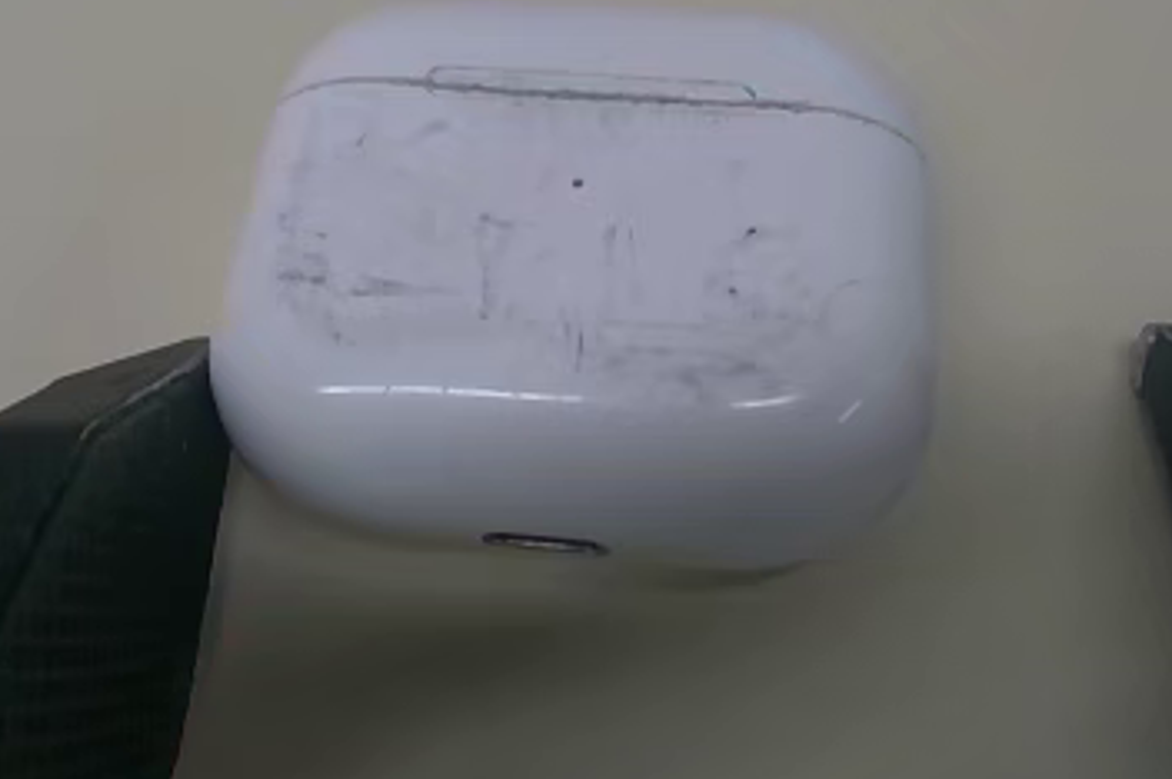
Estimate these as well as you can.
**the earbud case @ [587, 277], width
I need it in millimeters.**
48

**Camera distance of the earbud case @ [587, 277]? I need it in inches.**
3.4

